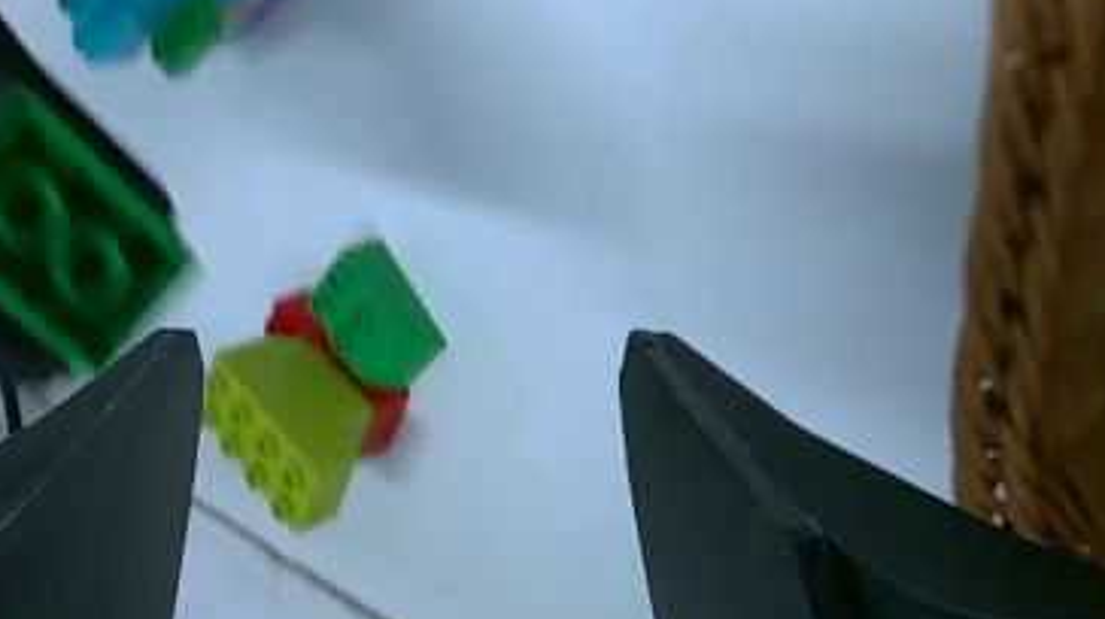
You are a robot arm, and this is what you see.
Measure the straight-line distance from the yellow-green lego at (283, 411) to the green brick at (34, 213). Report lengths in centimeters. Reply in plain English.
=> The distance separating the yellow-green lego at (283, 411) and the green brick at (34, 213) is roughly 20.8 cm.
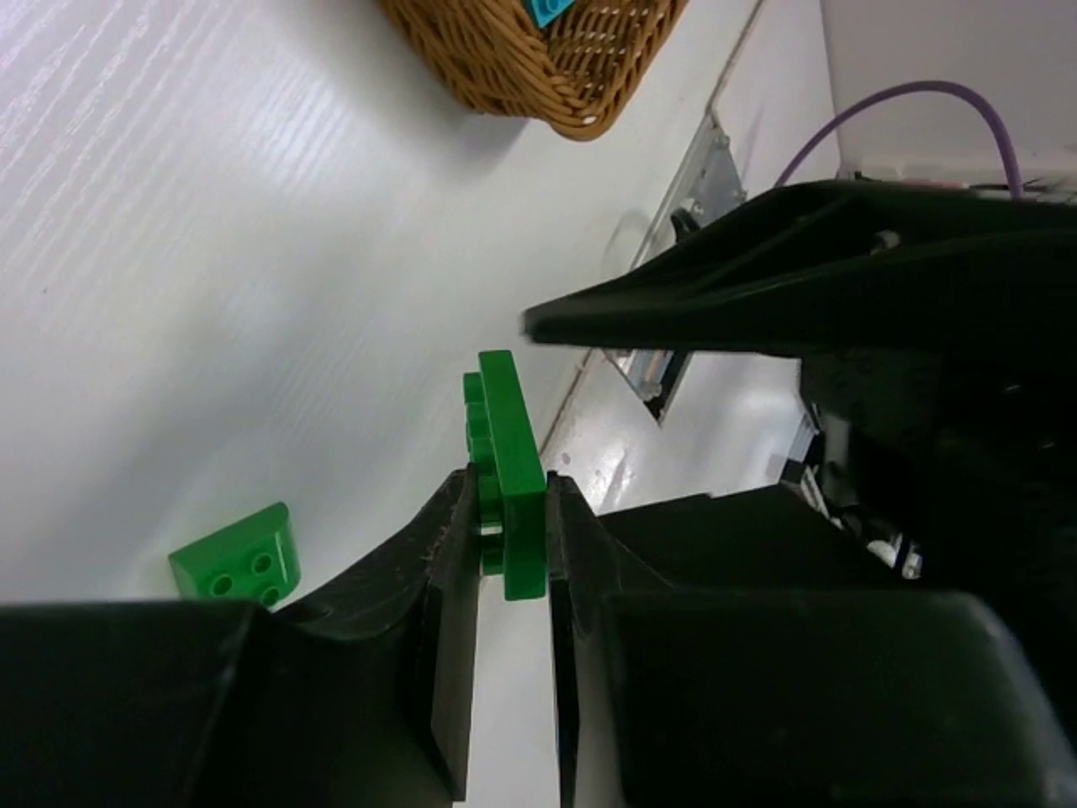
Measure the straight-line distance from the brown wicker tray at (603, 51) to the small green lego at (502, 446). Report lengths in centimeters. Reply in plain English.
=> The distance separating the brown wicker tray at (603, 51) and the small green lego at (502, 446) is roughly 23.7 cm.
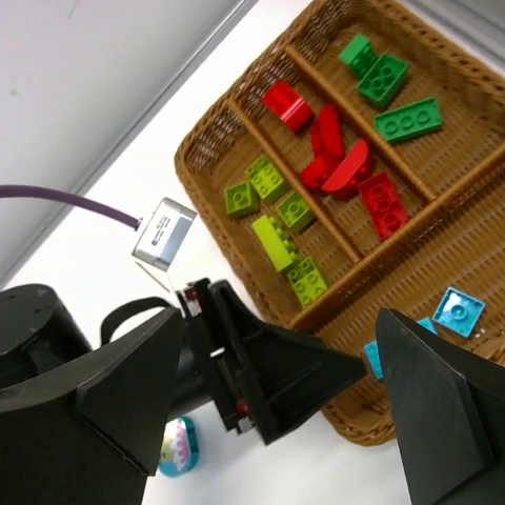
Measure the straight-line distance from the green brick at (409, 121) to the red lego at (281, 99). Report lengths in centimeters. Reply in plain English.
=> The distance separating the green brick at (409, 121) and the red lego at (281, 99) is roughly 14.3 cm.
